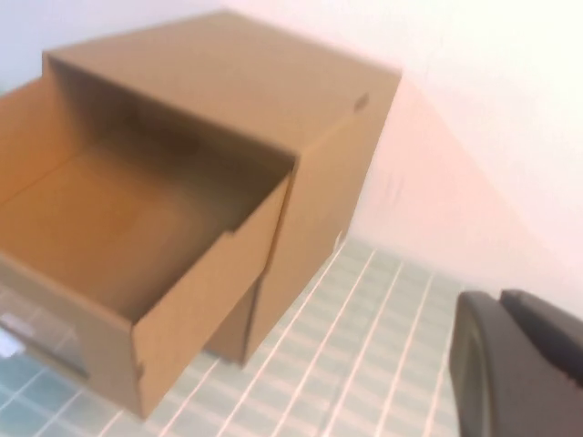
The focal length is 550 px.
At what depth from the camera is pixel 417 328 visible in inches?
29.53

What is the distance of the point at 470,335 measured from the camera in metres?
0.104

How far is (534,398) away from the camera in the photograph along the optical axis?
0.214 ft

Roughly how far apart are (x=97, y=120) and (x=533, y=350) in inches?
24.25

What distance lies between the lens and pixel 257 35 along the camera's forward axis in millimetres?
747

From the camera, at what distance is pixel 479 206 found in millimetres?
783

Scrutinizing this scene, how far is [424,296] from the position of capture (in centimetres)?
81.5

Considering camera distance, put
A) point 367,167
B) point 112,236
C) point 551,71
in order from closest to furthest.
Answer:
point 112,236, point 551,71, point 367,167

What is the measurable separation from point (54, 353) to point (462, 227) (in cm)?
59.4

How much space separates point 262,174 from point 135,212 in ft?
0.538

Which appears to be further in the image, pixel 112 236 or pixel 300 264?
pixel 300 264

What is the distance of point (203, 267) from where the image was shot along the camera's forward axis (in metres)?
0.383

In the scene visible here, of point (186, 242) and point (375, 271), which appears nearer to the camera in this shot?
point (186, 242)

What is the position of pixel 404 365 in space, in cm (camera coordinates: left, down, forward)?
(-15.0, 17.5, 68.6)

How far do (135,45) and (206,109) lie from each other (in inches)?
6.38

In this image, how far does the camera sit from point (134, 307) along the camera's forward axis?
479mm

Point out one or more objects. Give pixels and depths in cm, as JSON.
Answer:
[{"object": "shoe box", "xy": [227, 65], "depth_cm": 61.9}]

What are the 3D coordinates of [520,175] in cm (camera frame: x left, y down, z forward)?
(-31.5, -6.6, 73.9)
